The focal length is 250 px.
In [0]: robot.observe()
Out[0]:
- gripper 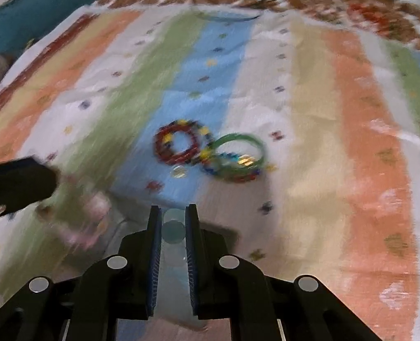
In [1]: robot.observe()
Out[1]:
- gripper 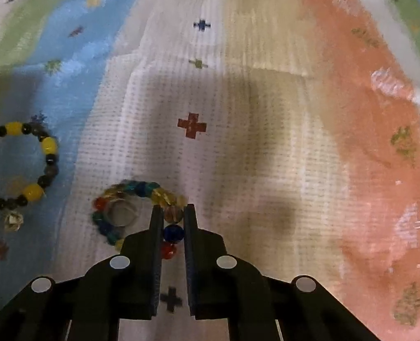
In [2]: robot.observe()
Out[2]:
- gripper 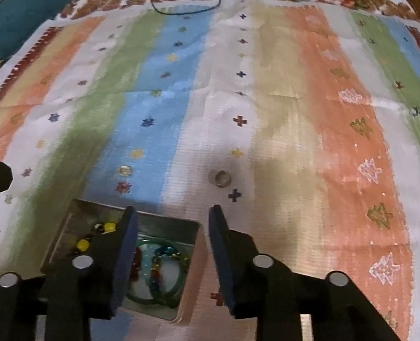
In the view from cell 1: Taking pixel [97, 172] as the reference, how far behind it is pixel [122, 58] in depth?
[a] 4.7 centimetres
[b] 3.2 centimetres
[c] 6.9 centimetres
b
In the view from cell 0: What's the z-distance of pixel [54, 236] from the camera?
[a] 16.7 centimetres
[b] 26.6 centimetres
b
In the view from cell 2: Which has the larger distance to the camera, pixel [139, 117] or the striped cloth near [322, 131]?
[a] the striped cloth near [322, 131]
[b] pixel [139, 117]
b
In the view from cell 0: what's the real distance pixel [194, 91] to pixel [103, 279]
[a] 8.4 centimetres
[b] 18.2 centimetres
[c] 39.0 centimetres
c
